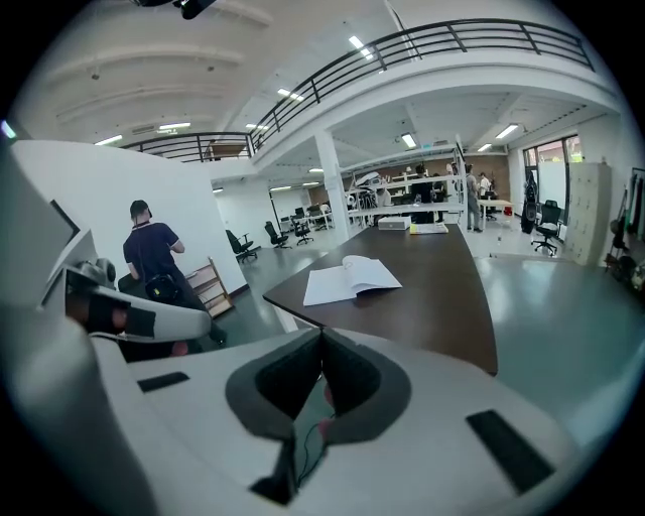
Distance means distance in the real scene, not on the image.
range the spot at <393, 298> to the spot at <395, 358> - 43.9 cm
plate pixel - Not in frame
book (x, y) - <353, 280>
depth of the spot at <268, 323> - 154.0 cm
